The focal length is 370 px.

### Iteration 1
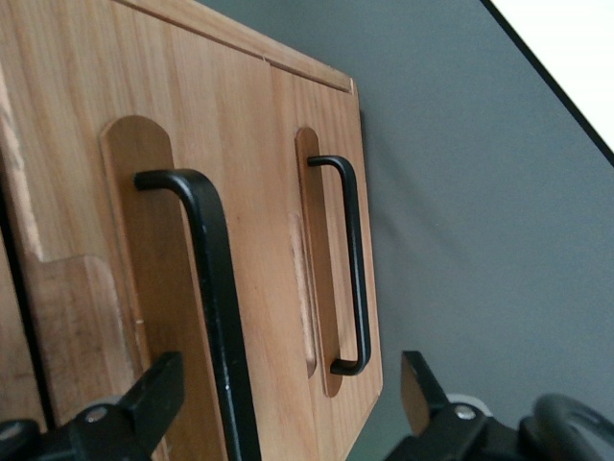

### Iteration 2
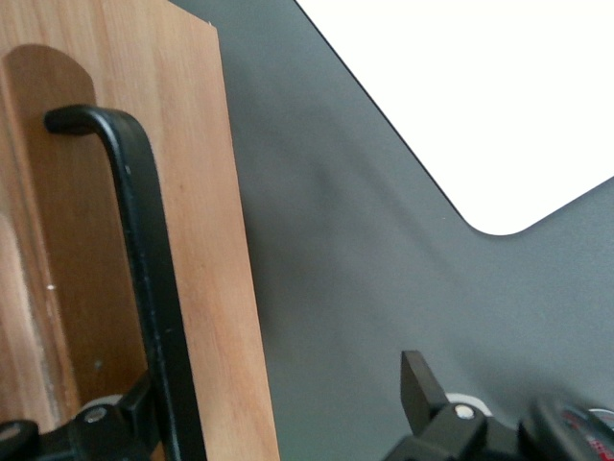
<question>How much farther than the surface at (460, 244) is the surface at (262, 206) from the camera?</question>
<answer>7.6 cm</answer>
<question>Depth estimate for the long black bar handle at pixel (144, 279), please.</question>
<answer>10.9 cm</answer>
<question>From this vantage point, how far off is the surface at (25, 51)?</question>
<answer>12.1 cm</answer>
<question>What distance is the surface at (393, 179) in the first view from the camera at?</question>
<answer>37.8 cm</answer>
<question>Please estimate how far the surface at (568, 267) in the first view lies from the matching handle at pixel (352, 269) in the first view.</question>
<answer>20.1 cm</answer>
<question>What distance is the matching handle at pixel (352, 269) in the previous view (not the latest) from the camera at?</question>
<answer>26.8 cm</answer>
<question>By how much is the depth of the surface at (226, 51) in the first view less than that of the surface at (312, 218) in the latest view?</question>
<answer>20.0 cm</answer>
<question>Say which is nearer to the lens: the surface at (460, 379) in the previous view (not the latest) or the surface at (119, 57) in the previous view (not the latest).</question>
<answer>the surface at (119, 57) in the previous view (not the latest)</answer>
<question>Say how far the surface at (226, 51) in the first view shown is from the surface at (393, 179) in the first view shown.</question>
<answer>22.9 cm</answer>
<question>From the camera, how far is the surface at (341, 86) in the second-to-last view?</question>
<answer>34.2 cm</answer>
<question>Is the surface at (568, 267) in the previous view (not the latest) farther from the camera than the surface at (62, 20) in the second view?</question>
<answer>yes</answer>
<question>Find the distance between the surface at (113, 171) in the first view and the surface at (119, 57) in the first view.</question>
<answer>4.5 cm</answer>
